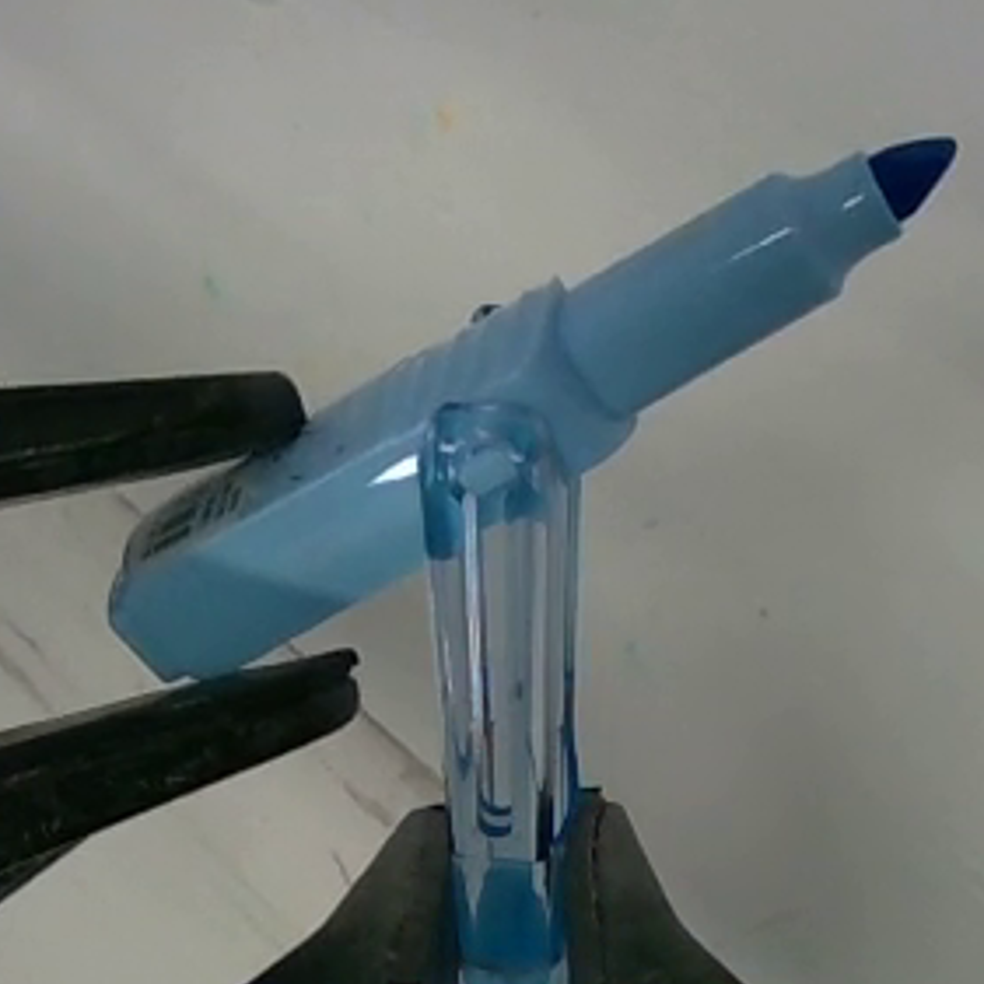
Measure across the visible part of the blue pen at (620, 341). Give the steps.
Actual size ≈ 8.2 cm
Edges: (119, 636), (953, 146)
Size in pixels = √((953 - 119)² + (636 - 146)²) = 967 px
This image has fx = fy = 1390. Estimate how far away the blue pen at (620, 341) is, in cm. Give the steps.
Distance from the camera = focal length × actual size / size in pixels = 1390 × 8.2 / 967 = 11.8 cm
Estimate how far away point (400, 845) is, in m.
0.128
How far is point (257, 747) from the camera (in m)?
0.118
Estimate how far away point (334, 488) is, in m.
0.116
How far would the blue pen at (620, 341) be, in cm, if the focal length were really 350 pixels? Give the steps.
Distance from the camera = focal length × actual size / size in pixels = 350 × 8.2 / 967 = 3.0 cm
